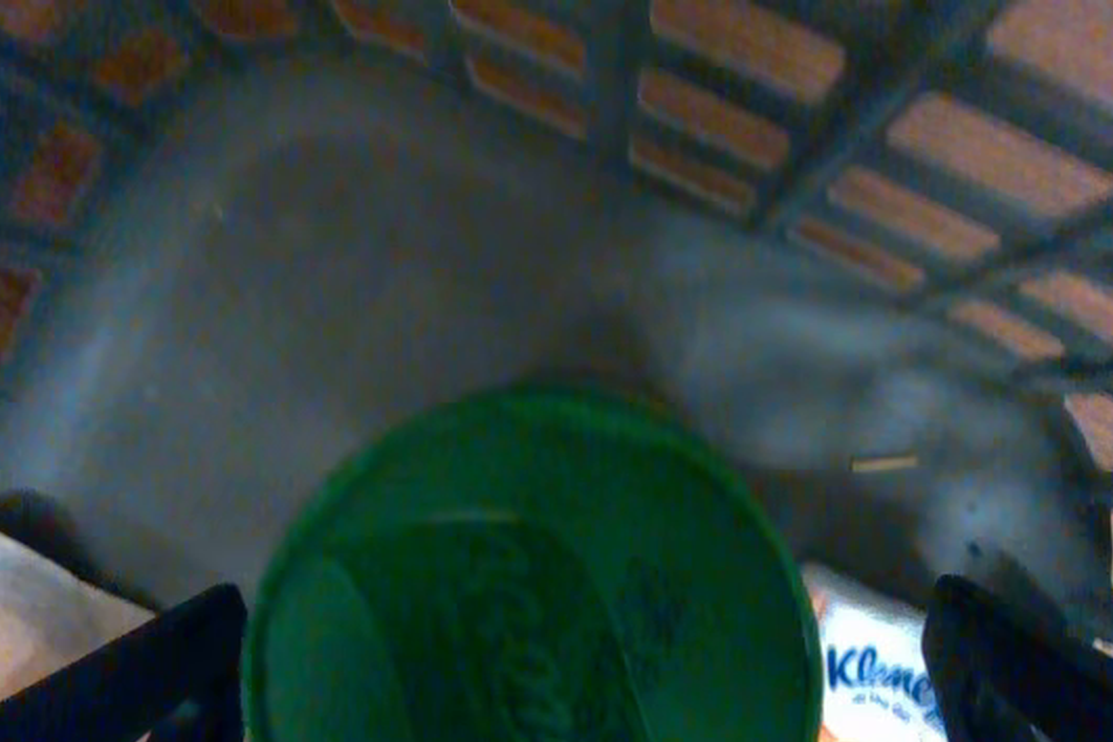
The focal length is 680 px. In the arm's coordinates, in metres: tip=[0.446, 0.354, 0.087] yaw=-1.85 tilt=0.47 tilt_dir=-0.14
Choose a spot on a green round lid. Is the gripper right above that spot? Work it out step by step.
Green round lid: at (529, 598)
Going straight down, the gripper lands at: (585, 619)
Gap right in the picture ≈ -0.004 m
Gap up in the picture ≈ 0.010 m
Picture right, in the arm's axes = (cos(yaw), sin(yaw)) = (cos(-1.85), sin(-1.85)) = (-0.276, -0.961)
Picture up, in the arm's axes = (-sin(yaw), cos(yaw)) = (0.961, -0.276)
Move = gap right × picture right + gap up × picture up = -0.004 × (-0.276, -0.961) + 0.010 × (0.961, -0.276) = (0.011, 0.001) m
Goal = tip + move = (0.446, 0.354) + (0.011, 0.001) = (0.457, 0.355) m
Distance to move = √(0.011² + 0.001²) = 0.011 m
Lined up (within 0.02 m)? 0.011 < 0.02, so yes
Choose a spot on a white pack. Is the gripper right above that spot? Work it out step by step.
White pack: at (875, 675)
Going straight down, the gripper lands at: (585, 619)
Gap right in the picture ≈ 0.053 m
Gap up in the picture ≈ -0.022 m
Picture right, in the arm's axes = (cos(yaw), sin(yaw)) = (cos(-1.85), sin(-1.85)) = (-0.276, -0.961)
Picture up, in the arm's axes = (-sin(yaw), cos(yaw)) = (0.961, -0.276)
Move = gap right × picture right + gap up × picture up = 0.053 × (-0.276, -0.961) + (-0.022) × (0.961, -0.276) = (-0.036, -0.045) m
Goal = tip + move = (0.446, 0.354) + (-0.036, -0.045) = (0.410, 0.309) m
Distance to move = √((-0.036)² + (-0.045)²) = 0.058 m
Lined up (within 0.02 m)? 0.058 ≥ 0.02, so no
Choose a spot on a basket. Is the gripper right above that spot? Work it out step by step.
Basket: at (864, 126)
Going straight down, the gripper lands at: (585, 619)
Gap right in the picture ≈ 0.036 m
Gap up in the picture ≈ 0.067 m
Picture right, in the arm's axes = (cos(yaw), sin(yaw)) = (cos(-1.85), sin(-1.85)) = (-0.276, -0.961)
Picture up, in the arm's axes = (-sin(yaw), cos(yaw)) = (0.961, -0.276)
Move = gap right × picture right + gap up × picture up = 0.036 × (-0.276, -0.961) + 0.067 × (0.961, -0.276) = (0.054, -0.053) m
Goal = tip + move = (0.446, 0.354) + (0.054, -0.053) = (0.500, 0.301) m
Distance to move = √(0.054² + (-0.053)²) = 0.076 m
Lined up (within 0.02 m)? 0.076 ≥ 0.02, so no
